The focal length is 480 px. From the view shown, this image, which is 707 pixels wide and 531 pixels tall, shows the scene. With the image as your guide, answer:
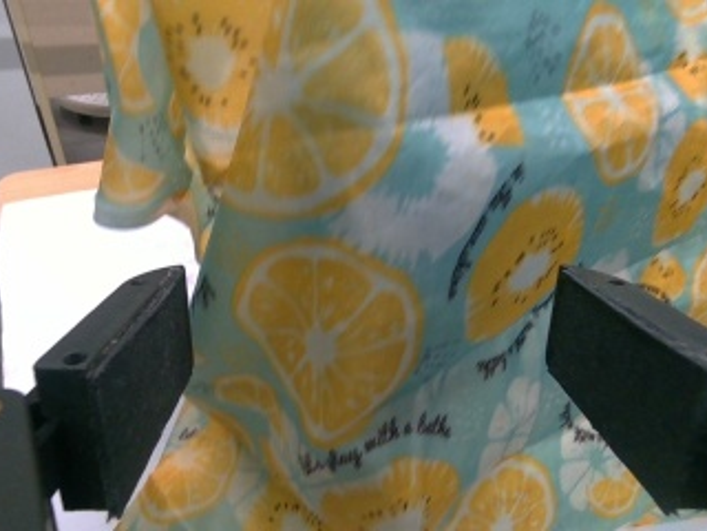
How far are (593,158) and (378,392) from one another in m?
0.08

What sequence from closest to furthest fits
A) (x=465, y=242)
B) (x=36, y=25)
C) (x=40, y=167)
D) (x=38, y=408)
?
(x=38, y=408)
(x=465, y=242)
(x=36, y=25)
(x=40, y=167)

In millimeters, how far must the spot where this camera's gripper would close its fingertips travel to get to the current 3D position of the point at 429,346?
20

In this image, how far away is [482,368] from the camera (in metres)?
0.14

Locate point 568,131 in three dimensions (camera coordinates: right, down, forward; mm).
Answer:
(54, -34, 125)

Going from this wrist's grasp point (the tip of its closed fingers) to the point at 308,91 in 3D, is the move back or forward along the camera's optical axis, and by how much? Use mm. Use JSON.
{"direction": "back", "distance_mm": 27}

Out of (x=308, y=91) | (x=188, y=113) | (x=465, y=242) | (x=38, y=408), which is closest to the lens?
(x=38, y=408)

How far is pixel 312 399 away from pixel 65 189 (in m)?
0.45

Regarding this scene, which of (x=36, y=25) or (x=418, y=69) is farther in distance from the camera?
(x=36, y=25)

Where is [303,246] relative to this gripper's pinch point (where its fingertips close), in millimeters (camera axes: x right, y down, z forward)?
(-12, -11, -14)

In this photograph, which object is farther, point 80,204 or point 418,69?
point 80,204

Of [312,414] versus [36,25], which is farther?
[36,25]

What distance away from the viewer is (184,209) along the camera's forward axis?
0.552 feet

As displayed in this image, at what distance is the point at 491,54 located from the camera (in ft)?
0.35

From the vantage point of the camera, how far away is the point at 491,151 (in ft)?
0.35

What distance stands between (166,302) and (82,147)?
6.245 feet

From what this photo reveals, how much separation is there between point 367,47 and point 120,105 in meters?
0.08

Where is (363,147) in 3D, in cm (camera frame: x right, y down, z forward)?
(0.2, -2.3, 9.2)

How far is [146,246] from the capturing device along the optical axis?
0.39 metres

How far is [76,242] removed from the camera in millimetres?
378

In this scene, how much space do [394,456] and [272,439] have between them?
4.2 centimetres

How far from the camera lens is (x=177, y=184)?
0.507 feet

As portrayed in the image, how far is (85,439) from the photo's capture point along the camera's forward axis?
6.7cm

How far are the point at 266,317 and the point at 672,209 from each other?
0.15 metres

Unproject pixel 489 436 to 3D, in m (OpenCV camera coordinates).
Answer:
(0.040, 0.051, 0.146)

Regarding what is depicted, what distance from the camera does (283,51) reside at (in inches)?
3.38

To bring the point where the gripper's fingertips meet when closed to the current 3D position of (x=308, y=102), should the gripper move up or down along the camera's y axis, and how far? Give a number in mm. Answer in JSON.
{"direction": "up", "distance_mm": 37}
